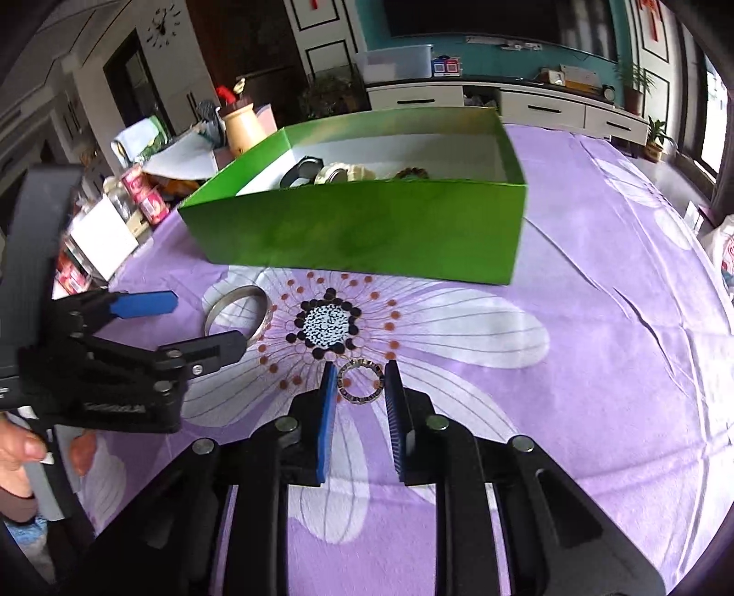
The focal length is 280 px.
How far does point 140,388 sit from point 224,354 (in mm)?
57

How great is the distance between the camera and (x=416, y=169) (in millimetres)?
292

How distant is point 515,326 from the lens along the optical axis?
0.495 ft

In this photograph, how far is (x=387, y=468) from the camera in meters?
0.117

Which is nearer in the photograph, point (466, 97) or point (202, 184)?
point (202, 184)

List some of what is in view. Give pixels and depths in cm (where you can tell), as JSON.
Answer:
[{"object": "purple flowered tablecloth", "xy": [596, 367], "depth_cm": 11.8}, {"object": "small jeweled ring", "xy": [360, 382]}]

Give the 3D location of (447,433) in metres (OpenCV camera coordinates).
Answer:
(0.024, 0.037, 0.070)

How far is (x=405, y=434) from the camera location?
73 mm

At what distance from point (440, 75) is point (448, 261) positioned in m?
1.844

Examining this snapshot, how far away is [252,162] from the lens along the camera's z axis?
0.960 feet

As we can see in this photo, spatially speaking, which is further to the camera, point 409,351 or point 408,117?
point 408,117

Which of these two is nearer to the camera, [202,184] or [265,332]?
[265,332]

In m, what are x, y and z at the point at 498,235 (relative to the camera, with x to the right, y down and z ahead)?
(0.076, -0.035, 0.143)

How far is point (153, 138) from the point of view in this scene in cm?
48.3

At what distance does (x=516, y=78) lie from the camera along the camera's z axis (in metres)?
1.241

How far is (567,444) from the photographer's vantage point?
9.8cm

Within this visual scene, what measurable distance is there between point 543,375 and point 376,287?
12.2cm

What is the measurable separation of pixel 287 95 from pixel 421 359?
397.0 cm
